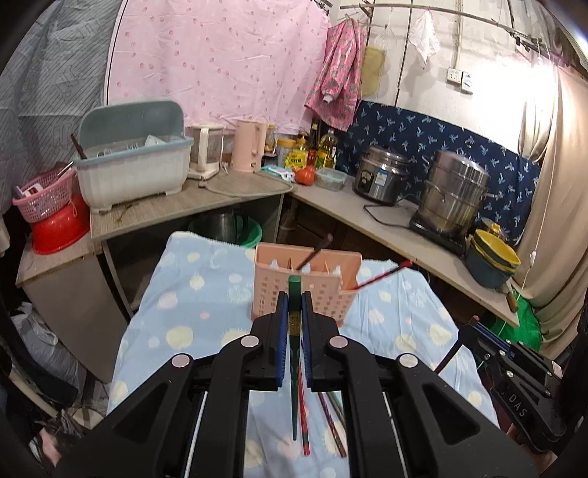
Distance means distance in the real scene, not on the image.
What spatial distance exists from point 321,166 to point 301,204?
0.29m

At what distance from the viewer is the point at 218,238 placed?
0.95 meters

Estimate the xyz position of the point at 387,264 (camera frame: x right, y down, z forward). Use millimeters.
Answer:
(280, 79, 642)

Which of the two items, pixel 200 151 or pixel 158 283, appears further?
pixel 200 151

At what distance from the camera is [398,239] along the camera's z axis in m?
0.77

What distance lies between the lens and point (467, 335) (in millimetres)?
136

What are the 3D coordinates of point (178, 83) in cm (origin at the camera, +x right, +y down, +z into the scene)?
(-45.8, -61.5, 65.1)

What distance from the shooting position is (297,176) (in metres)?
1.07

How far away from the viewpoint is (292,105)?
1.21m

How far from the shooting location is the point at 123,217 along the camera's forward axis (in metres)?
0.51

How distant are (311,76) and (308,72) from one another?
3.4cm

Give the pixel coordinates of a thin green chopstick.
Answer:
(294, 368)

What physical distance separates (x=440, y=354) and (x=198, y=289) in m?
0.55

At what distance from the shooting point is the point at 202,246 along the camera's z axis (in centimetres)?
55.0

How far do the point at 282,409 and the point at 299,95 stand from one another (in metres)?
1.46

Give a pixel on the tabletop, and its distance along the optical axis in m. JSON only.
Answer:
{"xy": [191, 316], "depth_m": 0.384}

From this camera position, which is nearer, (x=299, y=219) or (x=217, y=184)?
(x=217, y=184)

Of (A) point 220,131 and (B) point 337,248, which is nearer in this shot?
(A) point 220,131

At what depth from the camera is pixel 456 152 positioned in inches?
35.42
